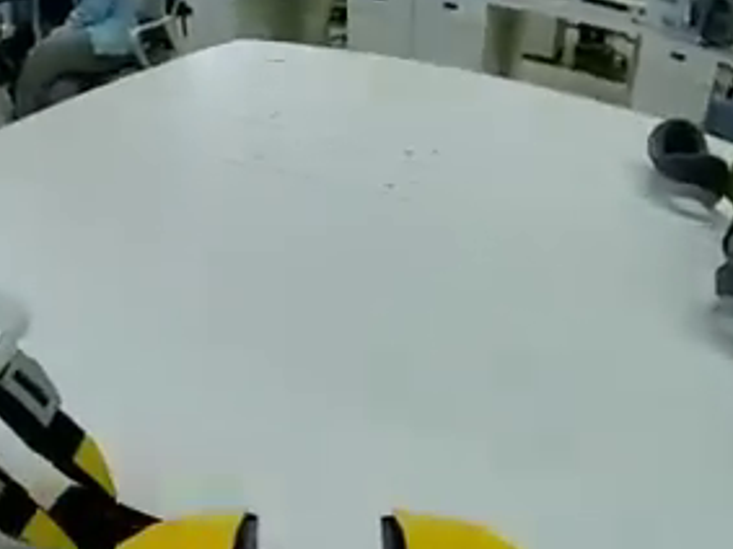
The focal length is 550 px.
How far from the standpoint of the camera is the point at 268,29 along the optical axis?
10.914 feet

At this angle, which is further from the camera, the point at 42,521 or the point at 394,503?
the point at 394,503

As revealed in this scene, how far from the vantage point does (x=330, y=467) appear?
0.323 metres

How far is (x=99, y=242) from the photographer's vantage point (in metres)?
0.509

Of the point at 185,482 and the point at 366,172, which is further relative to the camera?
the point at 366,172

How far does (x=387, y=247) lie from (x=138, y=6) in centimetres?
213.8

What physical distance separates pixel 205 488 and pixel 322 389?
0.110 metres

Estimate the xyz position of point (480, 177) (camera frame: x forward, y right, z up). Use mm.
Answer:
(674, 145, 122)

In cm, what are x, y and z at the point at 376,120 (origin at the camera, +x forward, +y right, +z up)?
(82.3, 1.8, 23.8)

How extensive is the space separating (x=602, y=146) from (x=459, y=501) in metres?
0.698

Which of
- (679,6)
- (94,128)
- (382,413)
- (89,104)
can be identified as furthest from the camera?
(679,6)

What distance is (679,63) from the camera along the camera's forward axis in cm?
219.3

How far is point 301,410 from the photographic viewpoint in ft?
1.177

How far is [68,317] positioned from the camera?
16.25 inches

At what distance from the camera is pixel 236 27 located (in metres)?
3.109

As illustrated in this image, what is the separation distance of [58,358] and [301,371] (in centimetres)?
19.2

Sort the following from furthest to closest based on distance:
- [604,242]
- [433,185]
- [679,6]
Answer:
[679,6] > [433,185] > [604,242]

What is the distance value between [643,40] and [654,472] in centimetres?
257.9

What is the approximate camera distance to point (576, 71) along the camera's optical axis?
4075mm

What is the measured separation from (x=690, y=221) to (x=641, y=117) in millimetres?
457

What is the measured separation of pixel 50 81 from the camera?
5.903ft

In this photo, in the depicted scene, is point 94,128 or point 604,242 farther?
point 94,128

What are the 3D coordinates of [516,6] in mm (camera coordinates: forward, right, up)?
(2578, 819, 1409)
